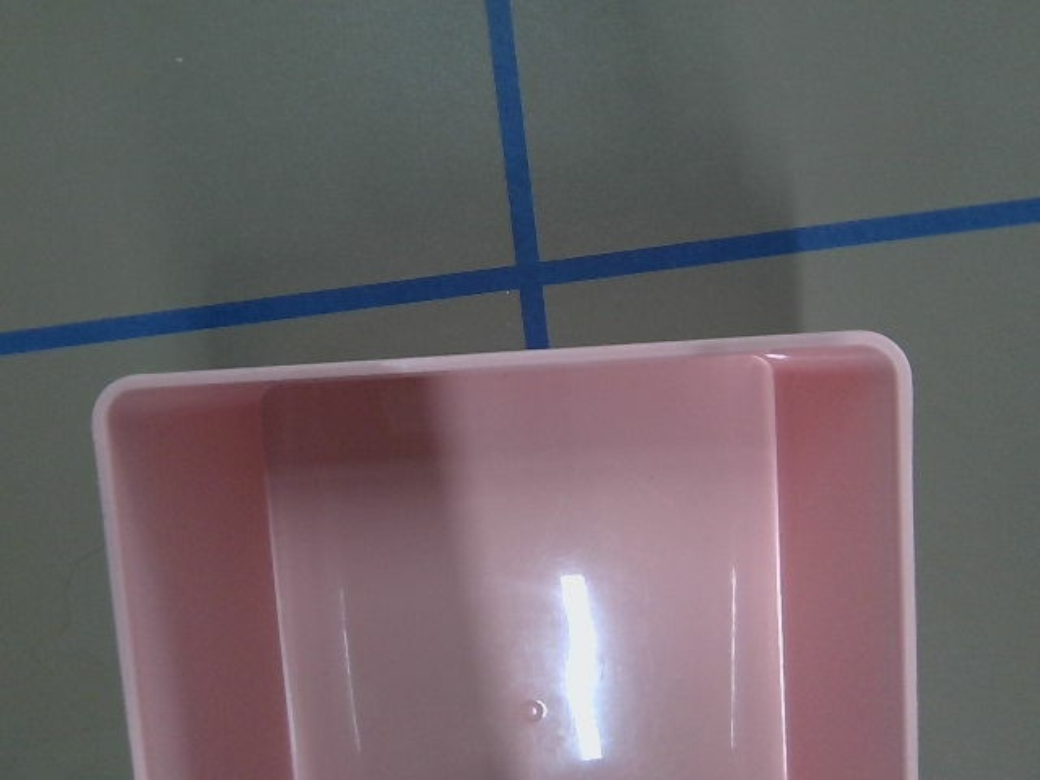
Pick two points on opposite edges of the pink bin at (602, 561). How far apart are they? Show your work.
True span ≈ 24.5 cm
Opposite edges: (112, 569), (913, 555)
Apparent span = √((913 − 112)² + (569 − 555)²) = 801 px
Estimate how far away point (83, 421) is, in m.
0.34
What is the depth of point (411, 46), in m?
0.32
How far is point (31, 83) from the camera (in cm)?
32.5
